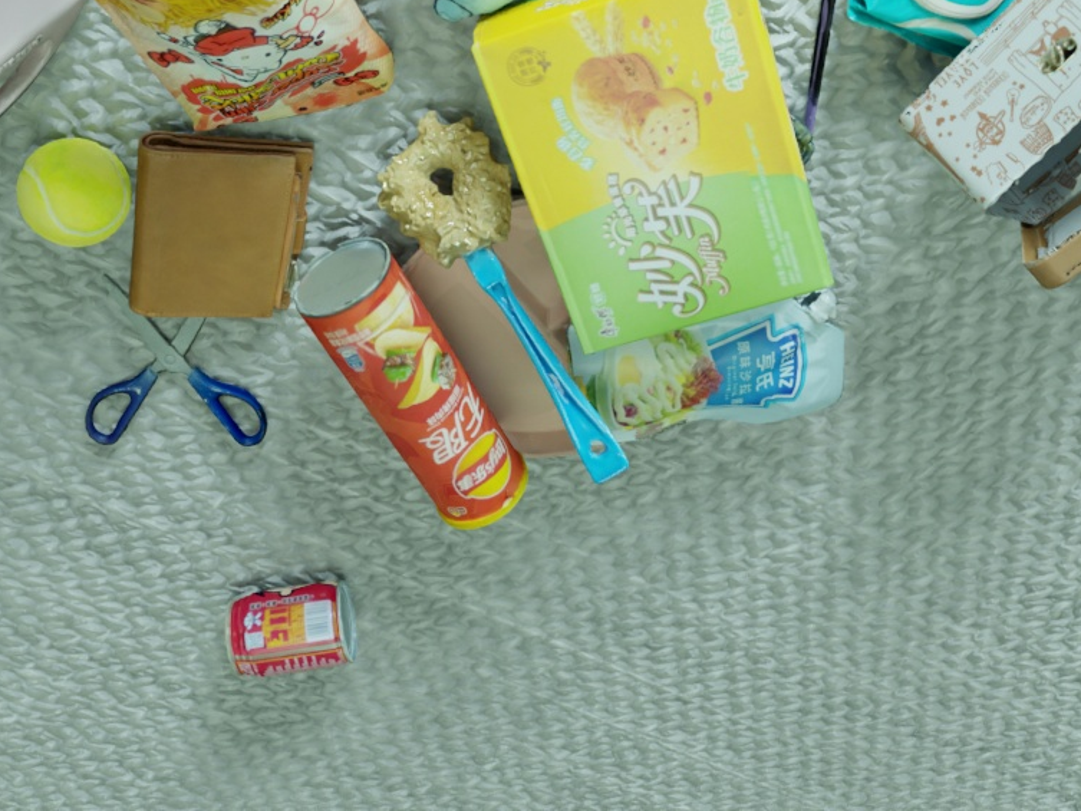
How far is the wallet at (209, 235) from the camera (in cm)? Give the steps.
Edge pixels: (221, 136), (221, 318)
Physical size across the line of sight ≈ 11.5 cm
Size in the image = 318 − 136 = 182 px
Focal length ≈ 1320 px
Depth = focal length × physical size ÷ size in the image = 1320 × 11.5 ÷ 182 = 83.4 cm
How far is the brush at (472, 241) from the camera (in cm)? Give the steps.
Edge pixels: (392, 156), (627, 459)
Physical size across the line of sight ≈ 23.8 cm
Size in the image = √((627 − 392)² + (459 − 156)²) = 383 px
Depth = focal length × physical size ÷ size in the image = 1320 × 23.8 ÷ 383 = 82.0 cm
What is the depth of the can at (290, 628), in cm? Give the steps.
Edge pixels: (227, 638), (354, 620)
Physical size across the line of sight ≈ 10.2 cm
Size in the image = √((354 − 227)² + (638 − 620)²) = 128 px
Depth = focal length × physical size ÷ size in the image = 1320 × 10.2 ÷ 128 = 105.2 cm
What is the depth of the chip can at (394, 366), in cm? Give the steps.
Edge pixels: (326, 253), (496, 520)
Physical size across the line of sight ≈ 20.9 cm
Size in the image = √((496 − 326)² + (520 − 253)²) = 317 px
Depth = focal length × physical size ÷ size in the image = 1320 × 20.9 ÷ 317 = 87.0 cm
